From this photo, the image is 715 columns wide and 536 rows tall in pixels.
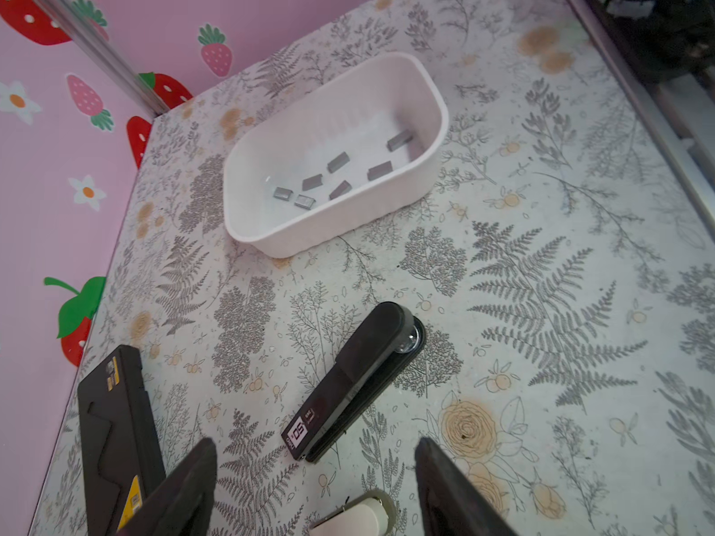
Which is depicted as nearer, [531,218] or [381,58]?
[531,218]

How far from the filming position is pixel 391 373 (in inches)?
10.37

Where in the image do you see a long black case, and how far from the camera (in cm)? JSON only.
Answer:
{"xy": [111, 417], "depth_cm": 31.5}

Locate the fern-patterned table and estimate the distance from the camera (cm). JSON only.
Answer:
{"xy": [551, 302], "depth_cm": 26.1}

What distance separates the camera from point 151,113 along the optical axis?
2.192 feet

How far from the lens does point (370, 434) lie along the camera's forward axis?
0.257 m

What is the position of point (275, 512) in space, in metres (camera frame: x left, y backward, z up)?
(0.074, -0.251, -0.204)

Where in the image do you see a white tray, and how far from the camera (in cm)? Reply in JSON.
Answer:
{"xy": [311, 233], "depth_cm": 31.9}

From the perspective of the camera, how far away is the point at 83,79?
532mm

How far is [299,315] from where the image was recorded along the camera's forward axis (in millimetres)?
323

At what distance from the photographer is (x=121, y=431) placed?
303 millimetres

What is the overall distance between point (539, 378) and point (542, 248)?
10.2 cm

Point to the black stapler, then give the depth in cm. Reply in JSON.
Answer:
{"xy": [361, 371], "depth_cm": 22.7}

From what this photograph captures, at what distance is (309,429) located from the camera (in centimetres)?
23.6

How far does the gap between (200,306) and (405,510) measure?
311 millimetres

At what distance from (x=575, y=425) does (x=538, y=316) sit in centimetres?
7.3

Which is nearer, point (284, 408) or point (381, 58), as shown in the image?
point (284, 408)

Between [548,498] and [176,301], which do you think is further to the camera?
[176,301]

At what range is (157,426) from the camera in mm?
321

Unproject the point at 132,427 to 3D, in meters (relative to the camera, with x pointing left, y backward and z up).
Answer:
(0.253, -0.300, -0.168)

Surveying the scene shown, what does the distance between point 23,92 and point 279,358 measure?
599mm
